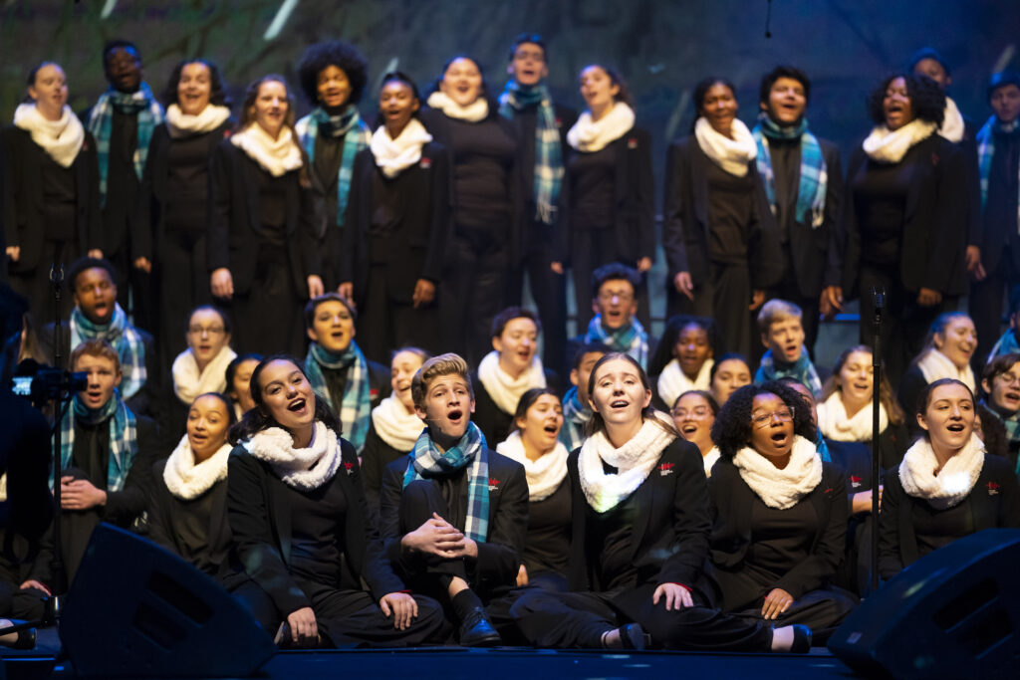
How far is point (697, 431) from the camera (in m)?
12.20
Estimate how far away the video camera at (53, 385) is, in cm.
805.5
